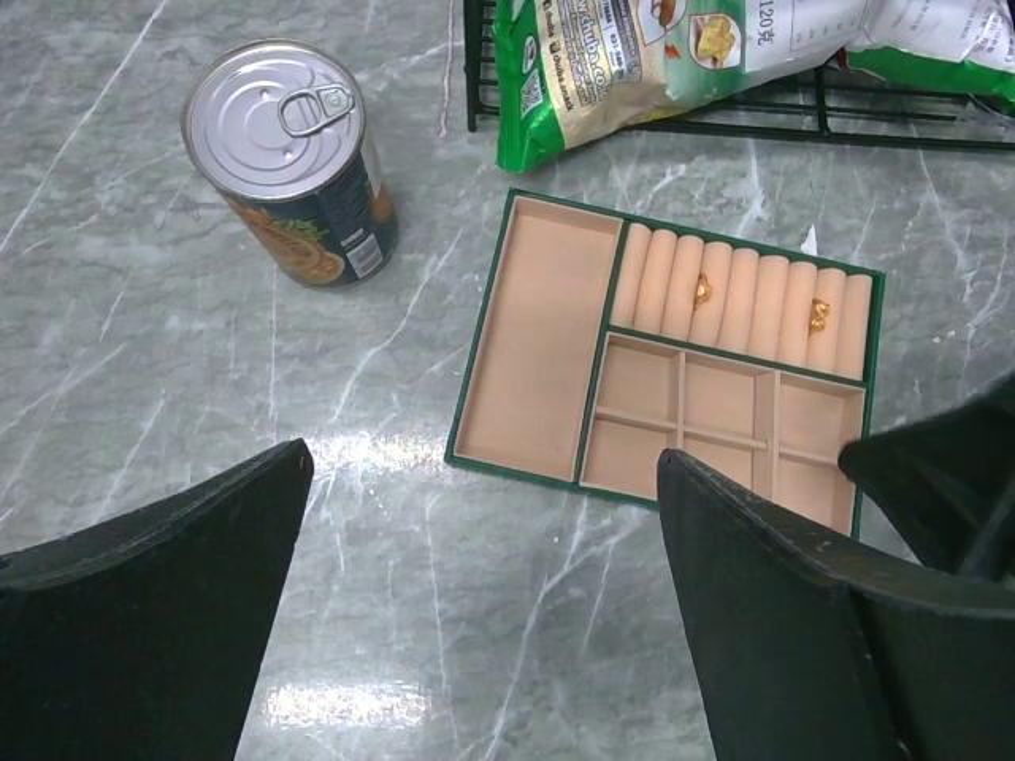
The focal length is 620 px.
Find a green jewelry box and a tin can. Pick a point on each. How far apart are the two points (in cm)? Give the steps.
Green jewelry box: at (636, 336), depth ≈ 33.1 cm
Tin can: at (273, 127), depth ≈ 25.6 cm
Offset across the image ≈ 18.5 cm
Depth offset = 33.1 - 25.6 = 7.5 cm
Total distance = √(offset across the image² + depth offset²) = √(18.5² + 7.5²) = 20.0 cm
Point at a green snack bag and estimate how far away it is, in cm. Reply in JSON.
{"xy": [587, 67], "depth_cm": 29.6}
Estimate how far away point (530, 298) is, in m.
0.355
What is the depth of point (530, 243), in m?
0.361
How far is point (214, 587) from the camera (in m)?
0.102
